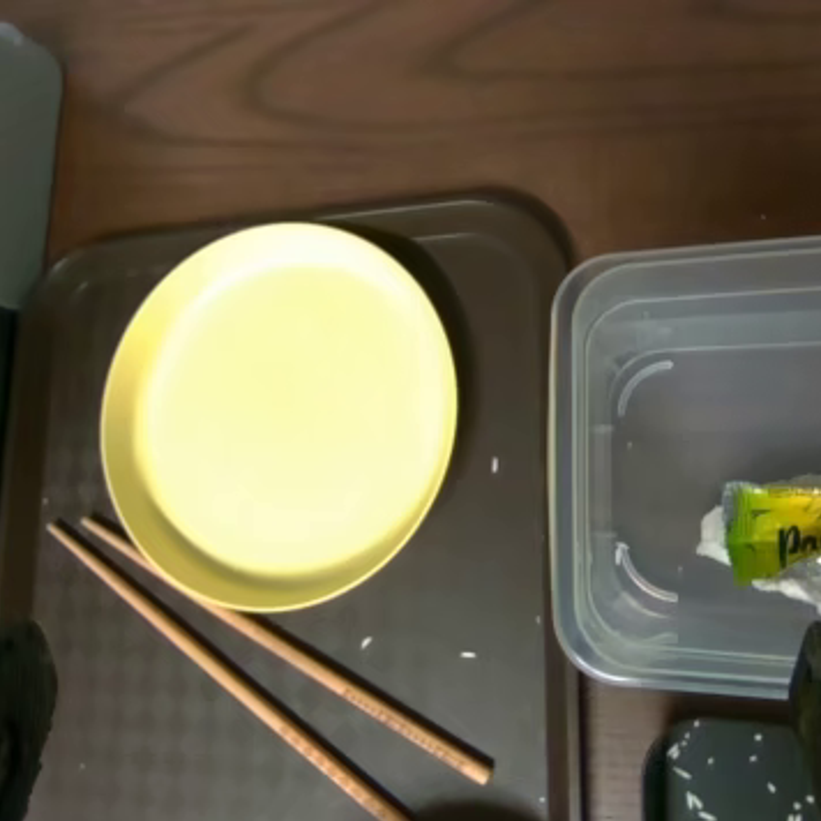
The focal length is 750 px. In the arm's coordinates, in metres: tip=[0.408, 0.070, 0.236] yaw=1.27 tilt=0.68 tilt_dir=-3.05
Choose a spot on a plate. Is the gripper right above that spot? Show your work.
Plate: pixel (277, 400)
Going straight down, the gripper lands at: (563, 603)
Offset right in the image ~ -0.144 m
Offset up in the image ~ 0.092 m
Image right, in the arm's axes = (cos(yaw), sin(yaw)) = (cos(1.27), sin(1.27)) = (0.296, 0.955)
Image up, in the arm's axes = (-sin(yaw), cos(yaw)) = (-0.955, 0.296)
Move = offset right * image right + offset up * image up = -0.144 * (0.296, 0.955) + 0.092 * (-0.955, 0.296) = (-0.130, -0.110) m
Goal = tip + move = (0.408, 0.070) + (-0.130, -0.110) = (0.278, -0.040) m
Distance to move = sqrt((-0.130)**2 + (-0.110)**2) = 0.170 m
Lined up (within 0.02 m)? 0.170 >= 0.02, so no
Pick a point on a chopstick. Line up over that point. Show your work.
Chopstick: pixel (222, 672)
Going straight down, the gripper lands at: (563, 603)
Offset right in the image ~ -0.168 m
Offset up in the image ~ -0.040 m
Image right, in the arm's axes = (cos(yaw), sin(yaw)) = (cos(1.27), sin(1.27)) = (0.296, 0.955)
Image up, in the arm's axes = (-sin(yaw), cos(yaw)) = (-0.955, 0.296)
Move = offset right * image right + offset up * image up = -0.168 * (0.296, 0.955) + (-0.040) * (-0.955, 0.296) = (-0.012, -0.172) m
Goal = tip + move = (0.408, 0.070) + (-0.012, -0.172) = (0.396, -0.102) m
Distance to move = sqrt((-0.012)**2 + (-0.172)**2) = 0.172 m
Lined up before moving (within 0.02 m)? 0.172 >= 0.02, so no
